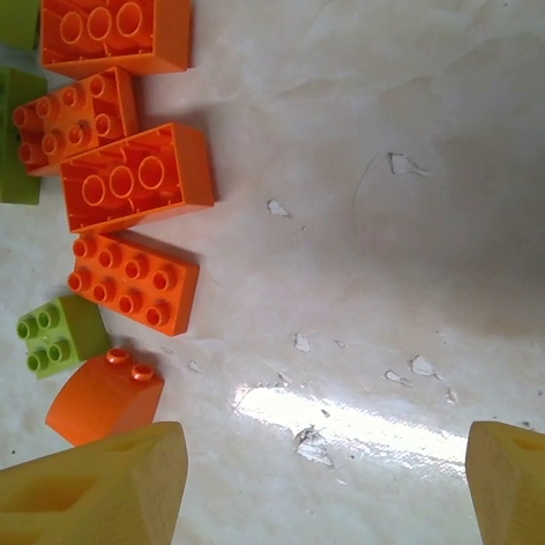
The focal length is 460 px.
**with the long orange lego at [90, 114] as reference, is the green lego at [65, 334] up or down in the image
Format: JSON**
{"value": "down"}

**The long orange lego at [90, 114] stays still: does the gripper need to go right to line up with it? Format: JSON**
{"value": false}

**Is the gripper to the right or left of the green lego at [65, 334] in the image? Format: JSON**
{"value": "right"}

